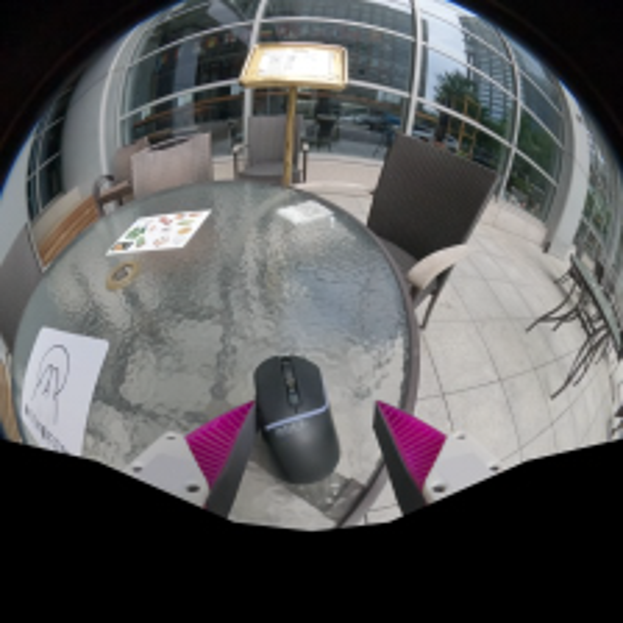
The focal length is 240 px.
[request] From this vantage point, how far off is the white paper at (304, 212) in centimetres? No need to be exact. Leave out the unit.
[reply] 47
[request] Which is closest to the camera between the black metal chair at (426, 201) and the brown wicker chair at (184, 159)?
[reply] black metal chair
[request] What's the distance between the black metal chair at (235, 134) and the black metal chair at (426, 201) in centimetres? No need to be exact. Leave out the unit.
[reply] 242
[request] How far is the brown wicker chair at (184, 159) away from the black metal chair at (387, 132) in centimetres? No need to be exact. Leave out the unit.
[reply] 234
